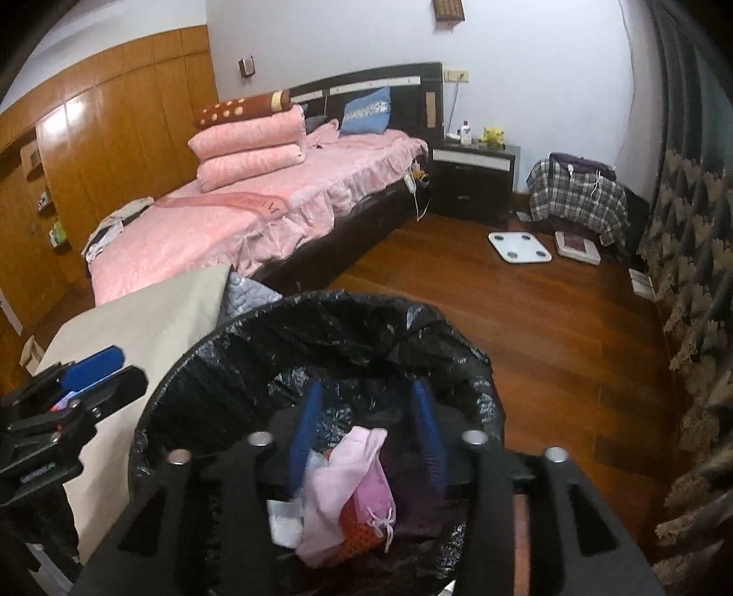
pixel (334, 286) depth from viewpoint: 121 centimeters.
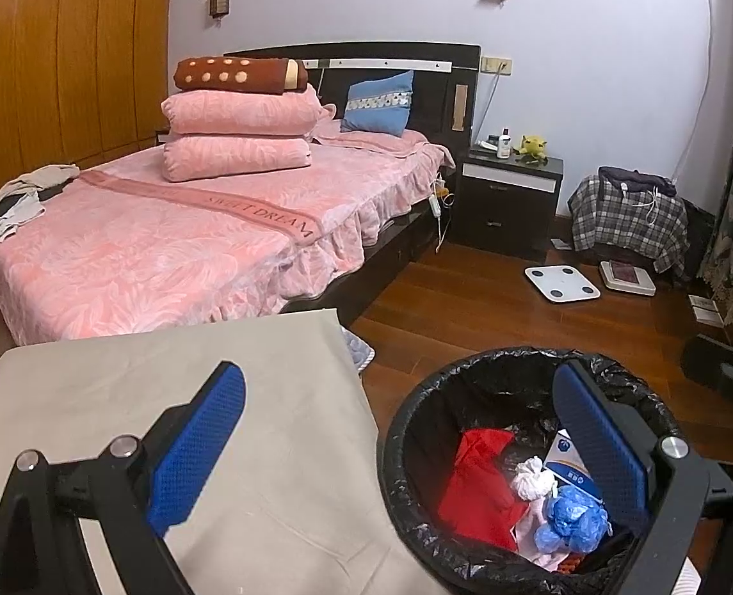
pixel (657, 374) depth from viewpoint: 110 centimeters.
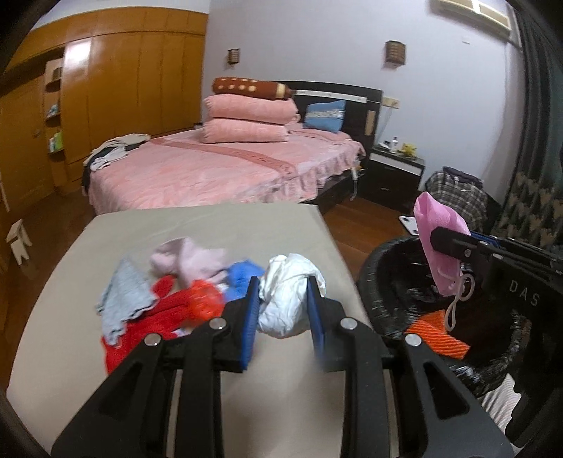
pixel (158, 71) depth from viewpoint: 210 centimeters.
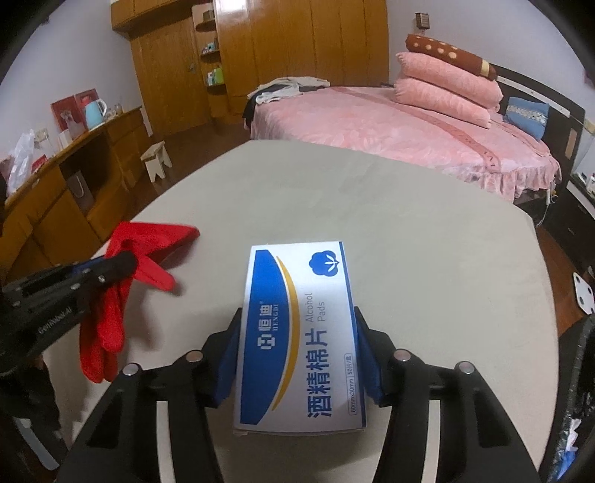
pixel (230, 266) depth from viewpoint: 20 centimeters.
